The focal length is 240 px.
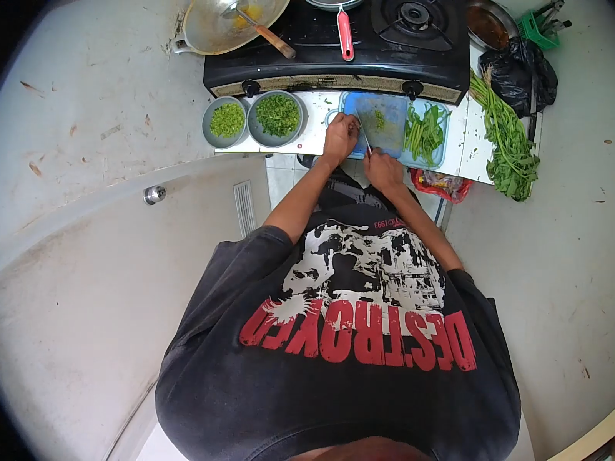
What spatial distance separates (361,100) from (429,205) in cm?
117.2

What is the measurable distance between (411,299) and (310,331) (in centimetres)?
14.5

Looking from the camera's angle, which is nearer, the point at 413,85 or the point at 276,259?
the point at 276,259

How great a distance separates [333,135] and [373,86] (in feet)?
0.563

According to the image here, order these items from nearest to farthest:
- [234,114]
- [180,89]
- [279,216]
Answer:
[279,216], [180,89], [234,114]

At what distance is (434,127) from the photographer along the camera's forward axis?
0.526 m

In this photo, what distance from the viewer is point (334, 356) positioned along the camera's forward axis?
203 millimetres

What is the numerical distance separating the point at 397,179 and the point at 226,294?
0.442 metres

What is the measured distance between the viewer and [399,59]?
16.17 inches

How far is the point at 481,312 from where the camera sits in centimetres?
26.4

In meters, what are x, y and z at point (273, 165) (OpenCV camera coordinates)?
(-0.233, -0.439, 1.550)

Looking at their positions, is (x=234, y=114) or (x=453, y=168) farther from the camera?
(x=234, y=114)

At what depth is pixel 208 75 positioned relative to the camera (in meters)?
0.519

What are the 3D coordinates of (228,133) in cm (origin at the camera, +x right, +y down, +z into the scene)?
(-25.6, -30.8, 67.7)

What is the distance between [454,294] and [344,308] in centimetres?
16.4

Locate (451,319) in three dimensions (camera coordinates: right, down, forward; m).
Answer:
(0.182, 0.114, 0.245)

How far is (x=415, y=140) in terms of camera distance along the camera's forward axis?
0.565 meters

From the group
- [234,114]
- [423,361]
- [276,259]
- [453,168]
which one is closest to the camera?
[423,361]

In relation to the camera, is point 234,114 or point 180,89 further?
point 234,114

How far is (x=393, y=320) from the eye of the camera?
0.801ft

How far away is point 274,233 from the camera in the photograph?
1.285 feet

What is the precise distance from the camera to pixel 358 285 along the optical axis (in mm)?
285

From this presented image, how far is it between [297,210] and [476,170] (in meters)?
0.543
